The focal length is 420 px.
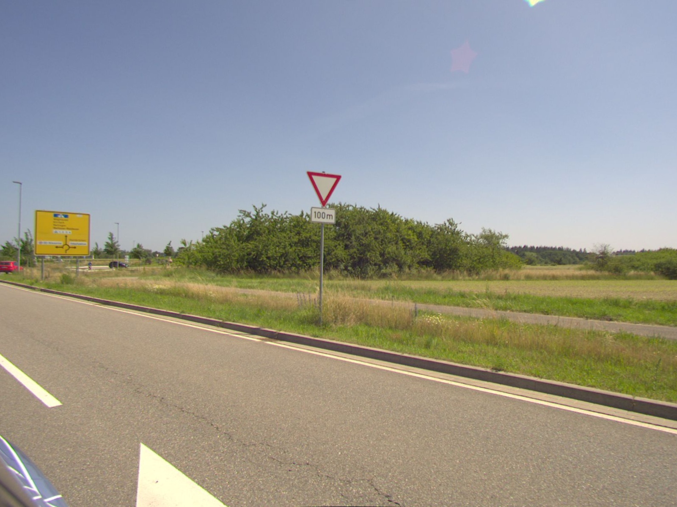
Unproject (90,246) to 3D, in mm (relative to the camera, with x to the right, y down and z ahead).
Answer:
(-17994, -543, 31359)

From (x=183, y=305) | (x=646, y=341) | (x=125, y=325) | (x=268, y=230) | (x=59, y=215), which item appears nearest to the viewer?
(x=646, y=341)

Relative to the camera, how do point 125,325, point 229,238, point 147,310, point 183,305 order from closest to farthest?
point 125,325, point 147,310, point 183,305, point 229,238

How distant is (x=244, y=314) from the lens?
11172 mm

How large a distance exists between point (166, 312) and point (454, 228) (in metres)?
44.5

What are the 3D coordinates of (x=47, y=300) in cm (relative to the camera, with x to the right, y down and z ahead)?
(-1202, 188, 1789)

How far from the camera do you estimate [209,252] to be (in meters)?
42.2

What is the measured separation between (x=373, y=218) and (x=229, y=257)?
56.2 feet

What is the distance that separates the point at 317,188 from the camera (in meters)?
9.09

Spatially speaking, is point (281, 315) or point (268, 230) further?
point (268, 230)

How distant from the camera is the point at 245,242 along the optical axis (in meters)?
43.8

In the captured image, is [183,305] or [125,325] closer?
[125,325]

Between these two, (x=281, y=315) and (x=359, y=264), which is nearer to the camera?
(x=281, y=315)

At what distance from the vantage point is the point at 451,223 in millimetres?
51089

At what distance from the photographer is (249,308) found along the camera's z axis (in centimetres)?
1263

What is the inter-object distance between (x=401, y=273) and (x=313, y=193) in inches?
1460

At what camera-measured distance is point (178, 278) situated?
36.1 meters

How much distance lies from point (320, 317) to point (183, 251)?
35.2 meters

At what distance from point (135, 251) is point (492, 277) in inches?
2194

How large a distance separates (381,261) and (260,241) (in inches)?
509

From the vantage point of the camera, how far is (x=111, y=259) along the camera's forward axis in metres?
58.5

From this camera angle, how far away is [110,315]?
41.7 ft

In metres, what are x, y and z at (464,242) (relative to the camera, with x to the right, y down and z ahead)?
(14.49, -1.27, 47.98)
